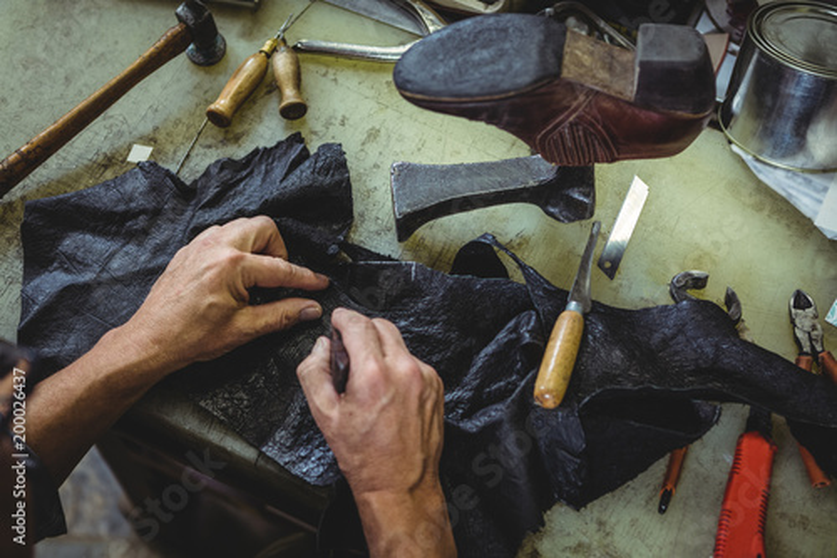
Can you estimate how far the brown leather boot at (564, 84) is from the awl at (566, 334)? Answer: ~22.6 cm
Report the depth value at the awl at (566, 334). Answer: ~77.2 cm
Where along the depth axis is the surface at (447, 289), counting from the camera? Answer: ~85.1 cm
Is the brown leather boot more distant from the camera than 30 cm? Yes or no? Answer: Yes
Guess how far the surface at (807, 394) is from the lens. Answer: ~75.5 cm
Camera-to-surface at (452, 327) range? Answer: ~84.0 cm
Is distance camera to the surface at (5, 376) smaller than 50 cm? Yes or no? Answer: No
